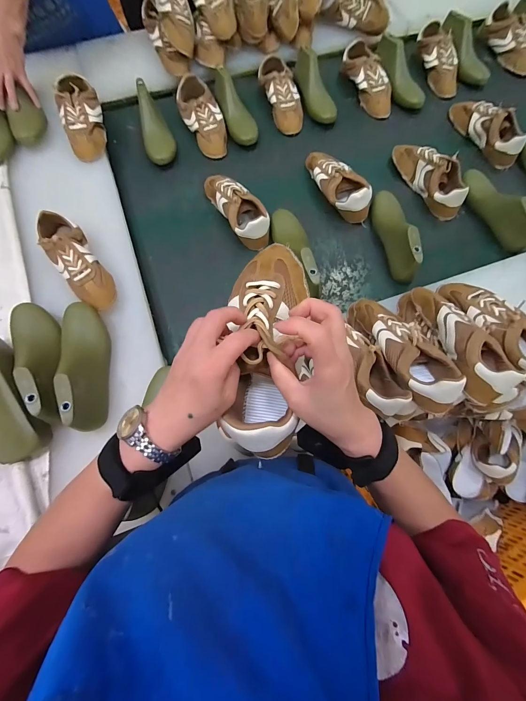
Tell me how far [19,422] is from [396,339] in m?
0.647

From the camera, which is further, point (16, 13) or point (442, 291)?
point (16, 13)

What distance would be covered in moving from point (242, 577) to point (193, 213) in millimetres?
783

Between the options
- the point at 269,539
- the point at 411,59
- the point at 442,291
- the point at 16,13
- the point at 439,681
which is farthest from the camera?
the point at 411,59

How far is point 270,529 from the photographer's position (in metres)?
0.222

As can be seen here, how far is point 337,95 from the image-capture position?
902 mm

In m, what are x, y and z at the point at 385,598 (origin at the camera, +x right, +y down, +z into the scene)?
(0.075, 0.151, 0.176)

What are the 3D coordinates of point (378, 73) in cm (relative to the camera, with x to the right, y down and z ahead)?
(33.9, -81.1, 84.8)

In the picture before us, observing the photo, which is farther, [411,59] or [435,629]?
[411,59]

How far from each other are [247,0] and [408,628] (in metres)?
1.270

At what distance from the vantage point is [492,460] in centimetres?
76.1

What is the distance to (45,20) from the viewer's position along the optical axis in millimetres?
788

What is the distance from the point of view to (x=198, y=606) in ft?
0.565

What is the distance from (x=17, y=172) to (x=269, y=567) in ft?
3.256

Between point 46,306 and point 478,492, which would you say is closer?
point 46,306

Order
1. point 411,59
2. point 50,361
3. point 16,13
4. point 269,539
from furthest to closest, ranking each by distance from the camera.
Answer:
point 411,59
point 16,13
point 50,361
point 269,539

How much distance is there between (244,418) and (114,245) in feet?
1.807

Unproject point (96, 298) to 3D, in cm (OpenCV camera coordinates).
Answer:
(-34.0, -10.6, 59.3)

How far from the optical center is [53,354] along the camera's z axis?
1.752 feet

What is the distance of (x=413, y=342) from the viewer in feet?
1.544

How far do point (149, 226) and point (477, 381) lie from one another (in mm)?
776

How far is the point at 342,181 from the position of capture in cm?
73.6

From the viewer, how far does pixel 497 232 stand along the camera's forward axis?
71.6 cm
